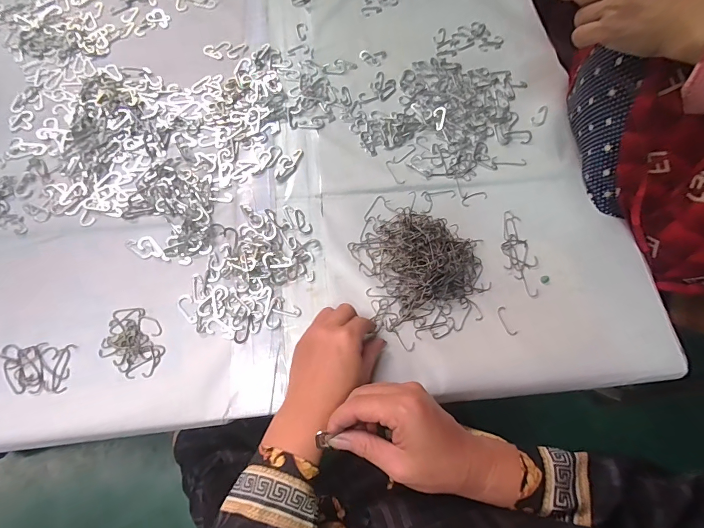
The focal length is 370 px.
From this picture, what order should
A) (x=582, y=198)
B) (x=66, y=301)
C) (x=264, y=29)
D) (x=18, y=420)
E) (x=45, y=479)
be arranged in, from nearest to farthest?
1. (x=18, y=420)
2. (x=66, y=301)
3. (x=582, y=198)
4. (x=264, y=29)
5. (x=45, y=479)

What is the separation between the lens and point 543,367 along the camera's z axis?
1.378 ft

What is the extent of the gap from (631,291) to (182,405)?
532 mm

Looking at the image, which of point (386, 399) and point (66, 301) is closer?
point (386, 399)

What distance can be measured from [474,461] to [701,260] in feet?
1.335

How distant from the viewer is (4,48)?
0.571 metres

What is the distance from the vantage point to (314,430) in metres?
0.308

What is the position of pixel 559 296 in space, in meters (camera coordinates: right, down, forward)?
(0.248, 0.039, 0.450)

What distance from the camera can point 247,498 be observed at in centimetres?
28.4

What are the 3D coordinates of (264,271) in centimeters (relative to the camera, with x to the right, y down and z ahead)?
(-10.3, 0.8, 43.5)

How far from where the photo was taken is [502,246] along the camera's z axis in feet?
1.541

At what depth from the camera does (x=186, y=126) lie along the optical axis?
520mm

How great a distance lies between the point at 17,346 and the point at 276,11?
60.2 centimetres

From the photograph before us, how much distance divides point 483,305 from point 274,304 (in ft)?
0.793

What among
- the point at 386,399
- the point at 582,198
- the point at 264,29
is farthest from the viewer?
the point at 264,29

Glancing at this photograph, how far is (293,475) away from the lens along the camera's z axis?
0.948 feet

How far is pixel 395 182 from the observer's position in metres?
0.495

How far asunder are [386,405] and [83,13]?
761 mm

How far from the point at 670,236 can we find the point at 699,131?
144 mm

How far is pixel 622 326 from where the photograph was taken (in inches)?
17.76

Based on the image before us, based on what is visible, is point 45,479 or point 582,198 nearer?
point 582,198

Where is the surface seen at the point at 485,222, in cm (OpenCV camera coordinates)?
(16.9, -5.2, 48.0)

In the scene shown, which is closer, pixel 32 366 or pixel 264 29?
pixel 32 366
